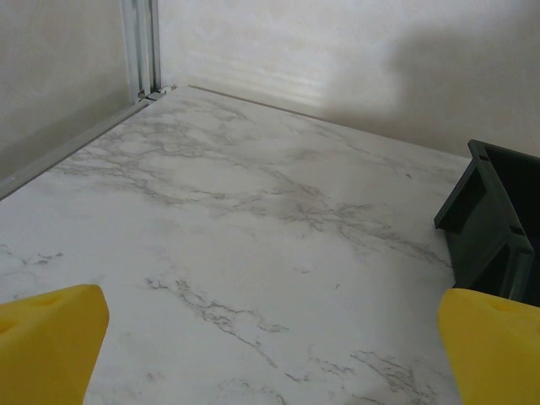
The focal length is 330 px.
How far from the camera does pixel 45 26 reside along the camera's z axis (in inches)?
12.93

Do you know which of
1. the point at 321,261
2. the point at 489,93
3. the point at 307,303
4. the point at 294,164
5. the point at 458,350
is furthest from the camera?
the point at 489,93

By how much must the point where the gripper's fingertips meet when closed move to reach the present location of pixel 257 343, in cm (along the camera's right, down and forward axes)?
(-0.8, 5.6, 10.2)

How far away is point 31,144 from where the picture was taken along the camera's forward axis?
1.150 feet

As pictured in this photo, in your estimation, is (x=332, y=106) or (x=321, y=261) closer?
(x=321, y=261)

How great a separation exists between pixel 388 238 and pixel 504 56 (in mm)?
269

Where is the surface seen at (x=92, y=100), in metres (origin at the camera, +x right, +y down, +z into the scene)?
(-0.226, -0.128, 0.420)

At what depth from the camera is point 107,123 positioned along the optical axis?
39.0 centimetres

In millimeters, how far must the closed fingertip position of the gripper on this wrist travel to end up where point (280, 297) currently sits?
135

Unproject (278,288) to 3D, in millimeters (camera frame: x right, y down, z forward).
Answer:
(7, 61, 231)

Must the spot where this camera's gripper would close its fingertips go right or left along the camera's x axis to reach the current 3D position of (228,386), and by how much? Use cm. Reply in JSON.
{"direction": "left", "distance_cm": 2.3}

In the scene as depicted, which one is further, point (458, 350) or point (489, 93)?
point (489, 93)

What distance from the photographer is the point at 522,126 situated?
411mm

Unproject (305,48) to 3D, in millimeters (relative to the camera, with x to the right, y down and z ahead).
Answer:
(47, -198, 426)

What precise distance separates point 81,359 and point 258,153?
0.301m

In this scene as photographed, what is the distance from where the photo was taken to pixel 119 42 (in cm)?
44.2

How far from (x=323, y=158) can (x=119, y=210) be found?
8.87 inches

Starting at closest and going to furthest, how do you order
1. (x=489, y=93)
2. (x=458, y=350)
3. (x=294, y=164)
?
1. (x=458, y=350)
2. (x=294, y=164)
3. (x=489, y=93)

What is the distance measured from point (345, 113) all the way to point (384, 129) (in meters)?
0.059

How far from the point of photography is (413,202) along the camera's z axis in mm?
340

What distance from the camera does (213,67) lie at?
1.568 ft

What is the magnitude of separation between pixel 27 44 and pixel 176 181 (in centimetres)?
19.8

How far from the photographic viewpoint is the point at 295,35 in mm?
419

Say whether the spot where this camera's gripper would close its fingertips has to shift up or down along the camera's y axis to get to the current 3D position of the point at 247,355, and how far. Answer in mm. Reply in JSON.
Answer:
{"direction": "down", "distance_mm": 60}

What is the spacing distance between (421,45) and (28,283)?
1.464 feet

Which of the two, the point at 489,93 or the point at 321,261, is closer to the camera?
the point at 321,261

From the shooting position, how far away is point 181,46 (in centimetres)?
47.4
